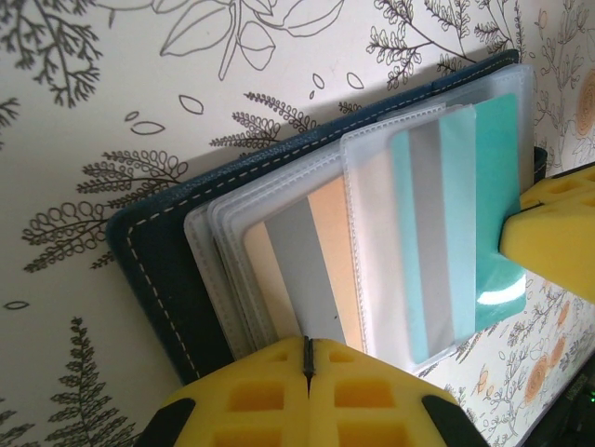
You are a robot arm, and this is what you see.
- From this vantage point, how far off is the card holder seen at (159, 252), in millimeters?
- 73 mm
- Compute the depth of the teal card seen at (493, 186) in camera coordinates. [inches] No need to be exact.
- 5 in
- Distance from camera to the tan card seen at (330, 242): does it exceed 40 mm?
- yep
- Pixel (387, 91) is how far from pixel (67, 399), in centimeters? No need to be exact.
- 11 cm
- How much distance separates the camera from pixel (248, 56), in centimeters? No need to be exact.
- 8 cm
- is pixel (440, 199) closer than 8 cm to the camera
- nope
